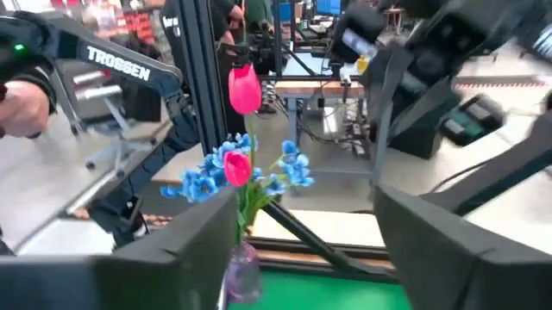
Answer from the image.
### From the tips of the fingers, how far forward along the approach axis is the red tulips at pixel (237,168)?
20.0 cm

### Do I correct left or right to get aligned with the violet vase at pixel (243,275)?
left

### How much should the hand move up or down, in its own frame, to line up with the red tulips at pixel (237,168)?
7.5 cm down

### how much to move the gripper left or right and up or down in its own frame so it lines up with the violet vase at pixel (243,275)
6.5 cm to the left and 30.8 cm down

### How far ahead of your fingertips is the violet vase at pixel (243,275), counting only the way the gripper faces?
27.7 cm

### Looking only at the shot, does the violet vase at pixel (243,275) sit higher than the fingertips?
no

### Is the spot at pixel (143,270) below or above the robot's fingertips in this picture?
below

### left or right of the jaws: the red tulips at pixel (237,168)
left

